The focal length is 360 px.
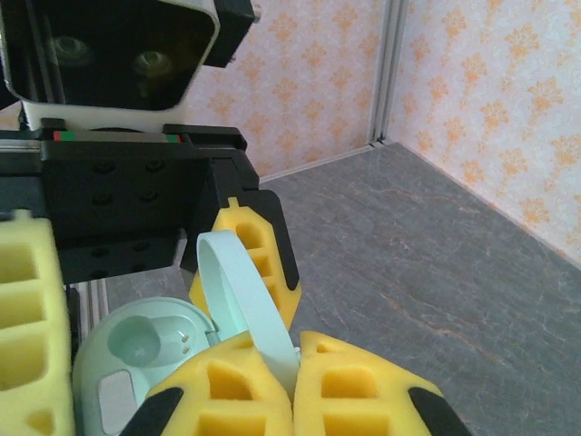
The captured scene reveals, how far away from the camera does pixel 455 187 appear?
744 mm

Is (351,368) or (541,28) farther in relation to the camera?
(541,28)

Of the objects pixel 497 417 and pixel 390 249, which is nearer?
pixel 497 417

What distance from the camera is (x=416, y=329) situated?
1.640 feet

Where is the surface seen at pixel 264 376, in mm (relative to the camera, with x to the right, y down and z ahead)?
(-6, 31, 69)

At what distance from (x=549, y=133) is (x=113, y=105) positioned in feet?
2.184

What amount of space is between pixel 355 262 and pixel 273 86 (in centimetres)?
41.2

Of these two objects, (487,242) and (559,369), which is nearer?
(559,369)

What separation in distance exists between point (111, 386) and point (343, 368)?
6.7cm

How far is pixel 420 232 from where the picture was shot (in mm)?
646

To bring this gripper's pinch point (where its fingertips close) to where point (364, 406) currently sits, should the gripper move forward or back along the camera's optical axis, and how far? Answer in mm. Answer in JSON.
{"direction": "back", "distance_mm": 35}

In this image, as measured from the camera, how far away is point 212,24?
8.2 cm

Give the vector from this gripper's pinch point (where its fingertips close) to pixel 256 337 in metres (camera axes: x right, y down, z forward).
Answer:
(-0.009, -0.009, -0.016)

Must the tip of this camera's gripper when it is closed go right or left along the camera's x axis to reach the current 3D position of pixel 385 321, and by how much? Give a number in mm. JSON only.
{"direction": "right", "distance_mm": 131}

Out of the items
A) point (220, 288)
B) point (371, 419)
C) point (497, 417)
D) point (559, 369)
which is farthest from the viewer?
point (559, 369)

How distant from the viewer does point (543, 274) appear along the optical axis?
567 mm

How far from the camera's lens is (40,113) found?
4.43 inches

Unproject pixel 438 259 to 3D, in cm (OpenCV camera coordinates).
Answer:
(24.4, 7.5, 59.8)

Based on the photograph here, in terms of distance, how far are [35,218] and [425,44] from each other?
81.4 centimetres

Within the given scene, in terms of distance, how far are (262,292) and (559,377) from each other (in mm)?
530

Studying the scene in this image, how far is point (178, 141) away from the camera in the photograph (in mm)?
137

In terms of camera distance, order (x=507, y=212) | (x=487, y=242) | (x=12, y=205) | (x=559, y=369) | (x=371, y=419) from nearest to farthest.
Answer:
(x=371, y=419) < (x=12, y=205) < (x=559, y=369) < (x=487, y=242) < (x=507, y=212)

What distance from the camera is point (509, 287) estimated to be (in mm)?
550

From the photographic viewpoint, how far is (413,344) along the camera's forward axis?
1.586 feet

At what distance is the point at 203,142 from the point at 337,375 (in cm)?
10.9

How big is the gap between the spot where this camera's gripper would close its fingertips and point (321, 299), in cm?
46.1

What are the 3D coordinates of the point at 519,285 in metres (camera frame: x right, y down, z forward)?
(0.353, 0.111, 0.551)
